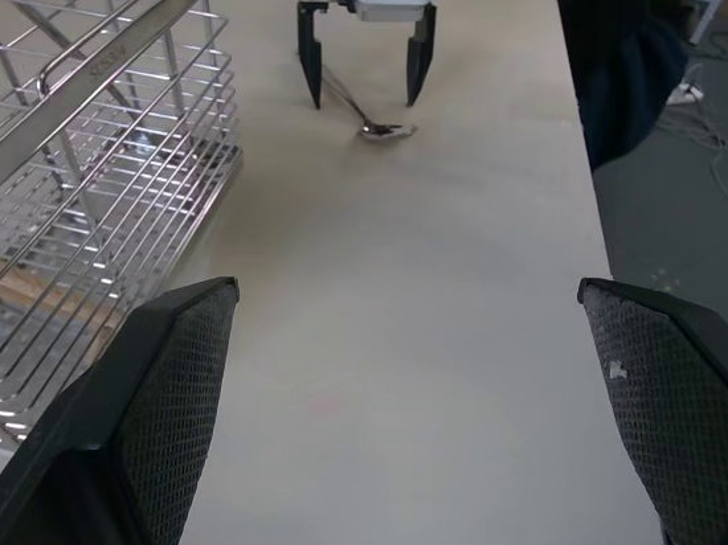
Depth check: which is nearer the camera, point (224, 144) or point (319, 136)? point (224, 144)
How far is point (85, 331) from me, looking through this camera, in mm? 248 millimetres
is point (56, 409) closer than 100 millimetres to the camera
True or false? true
Point (199, 336) closer than 100 millimetres to the lens? True or false? true
